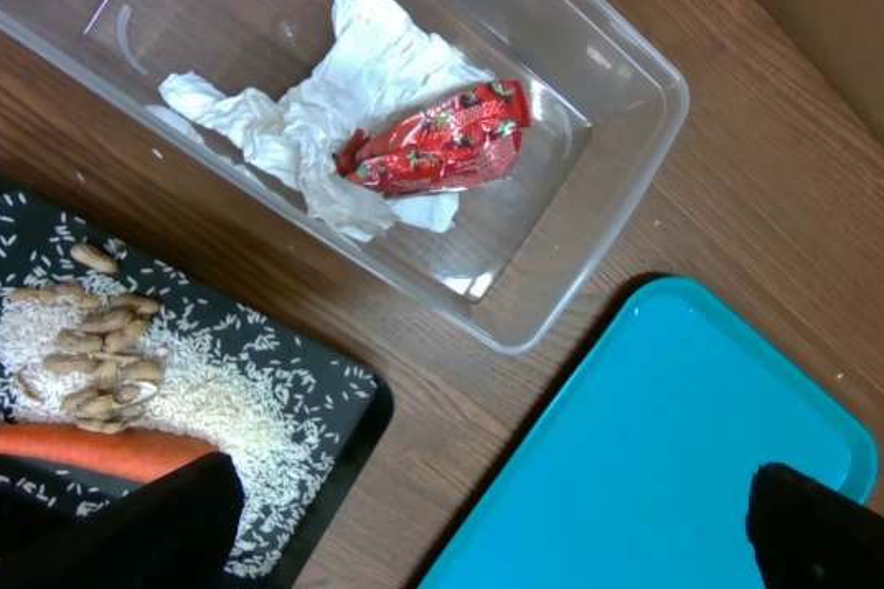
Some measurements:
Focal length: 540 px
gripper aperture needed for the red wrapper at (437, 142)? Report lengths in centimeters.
That'd be about 4.8 cm.

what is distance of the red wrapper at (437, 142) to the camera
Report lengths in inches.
The camera is 12.0 in from the red wrapper at (437, 142).

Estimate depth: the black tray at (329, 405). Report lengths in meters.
Its depth is about 0.362 m.

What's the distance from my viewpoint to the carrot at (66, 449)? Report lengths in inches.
About 12.3 in from the camera.

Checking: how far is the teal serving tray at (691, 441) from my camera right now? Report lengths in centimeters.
I'd estimate 43.8 cm.

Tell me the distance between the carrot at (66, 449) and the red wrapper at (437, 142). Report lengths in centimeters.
approx 28.3 cm

